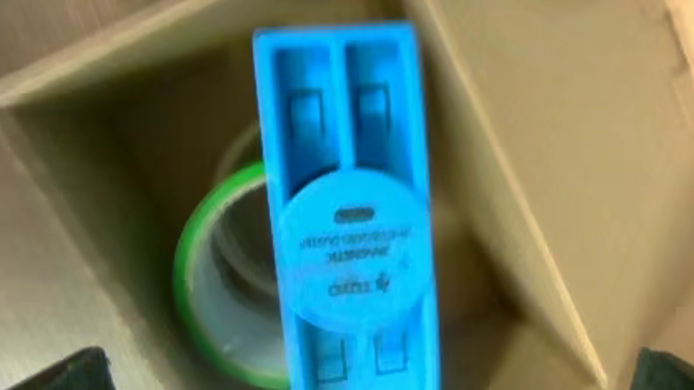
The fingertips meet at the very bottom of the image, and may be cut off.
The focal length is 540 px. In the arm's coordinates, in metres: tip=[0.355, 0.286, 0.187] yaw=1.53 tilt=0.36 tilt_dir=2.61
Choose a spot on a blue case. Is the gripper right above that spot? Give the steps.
Blue case: at (340, 97)
Where the gripper would land: (333, 256)
Error right in the picture: about 0.003 m
Error up in the picture: about 0.051 m
Picture right, in the arm's axes = (cos(yaw), sin(yaw)) = (cos(1.53), sin(1.53)) = (0.041, 0.999)
Picture up, in the arm's axes = (-sin(yaw), cos(yaw)) = (-0.999, 0.041)
Move = error right * picture right + error up * picture up = 0.003 * (0.041, 0.999) + 0.051 * (-0.999, 0.041) = (-0.051, 0.005) m
New position = tip + move = (0.355, 0.286) + (-0.051, 0.005) = (0.304, 0.291) m
Length of the move = sqrt((-0.051)^2 + 0.005^2) = 0.051 m
Lined up (within 0.02 m)? 0.051 >= 0.02, so no
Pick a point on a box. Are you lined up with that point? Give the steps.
Box: at (636, 204)
Where the gripper would land: (333, 256)
Error right in the picture: about 0.126 m
Error up in the picture: about 0.011 m
Picture right, in the arm's axes = (cos(yaw), sin(yaw)) = (cos(1.53), sin(1.53)) = (0.041, 0.999)
Picture up, in the arm's axes = (-sin(yaw), cos(yaw)) = (-0.999, 0.041)
Move = error right * picture right + error up * picture up = 0.126 * (0.041, 0.999) + 0.011 * (-0.999, 0.041) = (-0.006, 0.126) m
New position = tip + move = (0.355, 0.286) + (-0.006, 0.126) = (0.349, 0.412) m
Length of the move = sqrt((-0.006)^2 + 0.126^2) = 0.126 m
Lined up (within 0.02 m)? 0.126 >= 0.02, so no
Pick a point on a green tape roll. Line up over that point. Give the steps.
Green tape roll: at (233, 324)
Where the gripper would land: (333, 256)
Error right in the picture: about -0.036 m
Error up in the picture: about -0.040 m
Picture right, in the arm's axes = (cos(yaw), sin(yaw)) = (cos(1.53), sin(1.53)) = (0.041, 0.999)
Picture up, in the arm's axes = (-sin(yaw), cos(yaw)) = (-0.999, 0.041)
Move = error right * picture right + error up * picture up = -0.036 * (0.041, 0.999) + (-0.040) * (-0.999, 0.041) = (0.038, -0.038) m
New position = tip + move = (0.355, 0.286) + (0.038, -0.038) = (0.393, 0.248) m
Length of the move = sqrt(0.038^2 + (-0.038)^2) = 0.054 m
Lined up to begin with (within 0.02 m)? 0.054 >= 0.02, so no
